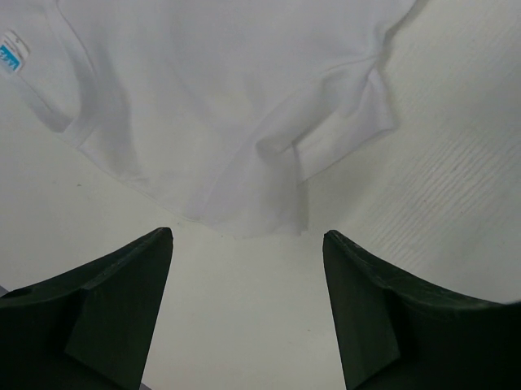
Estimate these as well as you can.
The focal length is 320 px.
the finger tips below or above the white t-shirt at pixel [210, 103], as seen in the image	below
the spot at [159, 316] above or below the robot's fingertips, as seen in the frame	below
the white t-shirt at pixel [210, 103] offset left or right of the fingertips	left: 3 cm
